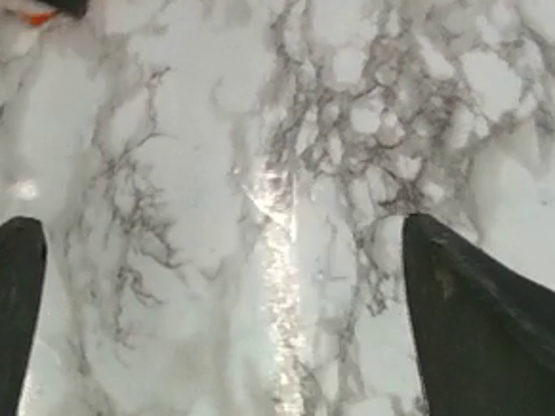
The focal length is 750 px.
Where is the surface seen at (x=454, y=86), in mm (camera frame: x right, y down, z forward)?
(127, -88, 538)

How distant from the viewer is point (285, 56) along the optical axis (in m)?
0.54

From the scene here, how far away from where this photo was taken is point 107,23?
0.55 meters

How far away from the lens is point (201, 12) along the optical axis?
1.812ft

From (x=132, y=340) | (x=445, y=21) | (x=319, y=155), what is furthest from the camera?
(x=445, y=21)

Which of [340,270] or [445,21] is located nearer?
[340,270]

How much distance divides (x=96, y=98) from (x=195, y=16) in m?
0.10

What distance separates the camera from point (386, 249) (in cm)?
49.5

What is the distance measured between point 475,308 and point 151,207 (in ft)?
1.35

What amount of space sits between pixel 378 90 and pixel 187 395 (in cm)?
24.5

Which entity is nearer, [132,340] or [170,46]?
[132,340]

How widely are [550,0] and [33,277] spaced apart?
0.52 meters

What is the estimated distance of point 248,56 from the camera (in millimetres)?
540

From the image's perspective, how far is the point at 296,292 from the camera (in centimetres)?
48.2

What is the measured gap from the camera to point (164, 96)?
0.53 meters

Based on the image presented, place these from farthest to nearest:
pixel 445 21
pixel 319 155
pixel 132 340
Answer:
1. pixel 445 21
2. pixel 319 155
3. pixel 132 340

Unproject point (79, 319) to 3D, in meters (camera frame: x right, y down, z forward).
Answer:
(-0.124, 0.069, 0.471)

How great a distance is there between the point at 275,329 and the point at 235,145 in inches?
5.02

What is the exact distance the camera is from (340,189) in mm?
507

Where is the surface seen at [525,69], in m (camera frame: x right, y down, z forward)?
(0.181, -0.101, 0.545)

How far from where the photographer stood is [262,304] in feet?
1.57
